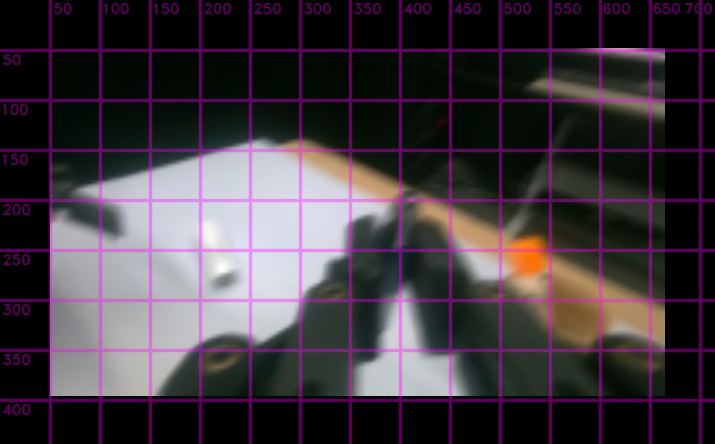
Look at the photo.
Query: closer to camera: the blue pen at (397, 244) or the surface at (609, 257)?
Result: the blue pen at (397, 244)
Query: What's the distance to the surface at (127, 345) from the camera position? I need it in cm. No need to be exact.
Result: about 26 centimetres
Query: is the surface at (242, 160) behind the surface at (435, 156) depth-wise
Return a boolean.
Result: false
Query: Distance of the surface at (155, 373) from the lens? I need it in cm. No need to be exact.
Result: about 25 centimetres
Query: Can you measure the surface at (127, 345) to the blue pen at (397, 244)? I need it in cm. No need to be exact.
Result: about 29 centimetres
